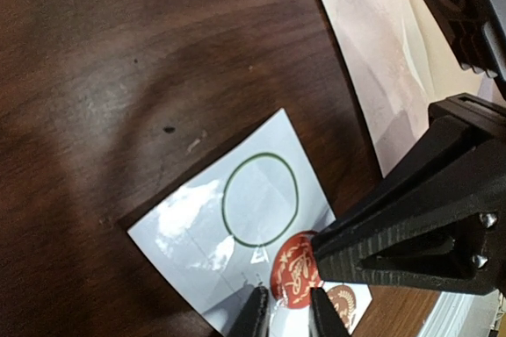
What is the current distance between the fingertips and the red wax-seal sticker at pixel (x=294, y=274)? 0.5 in in a straight line.
